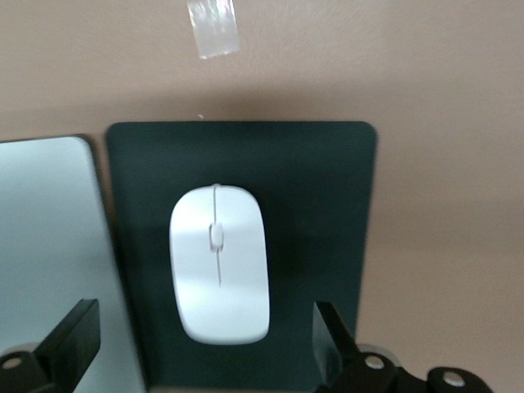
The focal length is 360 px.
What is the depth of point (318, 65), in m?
0.204
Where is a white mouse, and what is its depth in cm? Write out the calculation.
Location: (215, 228)
Edges: (172, 269), (266, 261)
Span in the image = √((266 − 172)² + (269 − 261)²) = 94 px
True span ≈ 5.8 cm
Distance from the camera = focal length × true span ÷ span in the image = 360 × 5.8 ÷ 94 = 22.2 cm
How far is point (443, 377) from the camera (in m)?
0.095
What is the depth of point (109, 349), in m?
0.261
